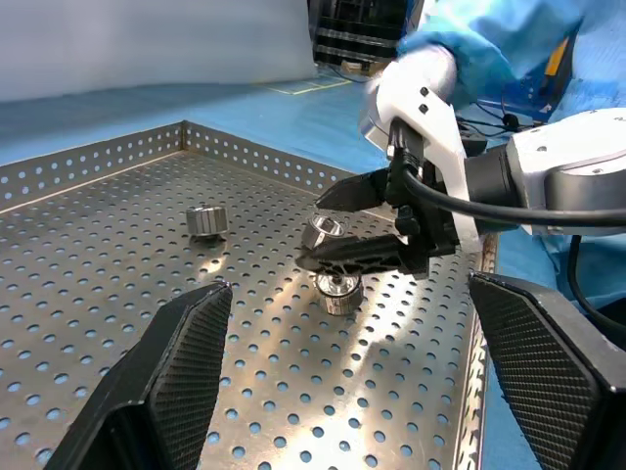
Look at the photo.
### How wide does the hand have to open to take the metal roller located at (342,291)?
About 30 millimeters, judging by the image.

